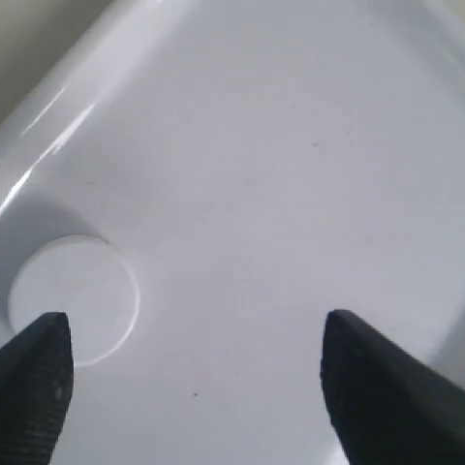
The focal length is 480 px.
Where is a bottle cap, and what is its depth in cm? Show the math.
Pixel: (74, 301)
Endpoints: (23, 265), (133, 328)
Size in pixels = √((133 - 23)² + (328 - 265)²) = 127 px
True size ≈ 4.0 cm
Distance from the camera = focal length · true size / size in pixels = 480 · 4.0 / 127 = 15.1 cm
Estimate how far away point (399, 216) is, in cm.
18.5
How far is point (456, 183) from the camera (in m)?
0.19
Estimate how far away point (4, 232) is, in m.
0.15
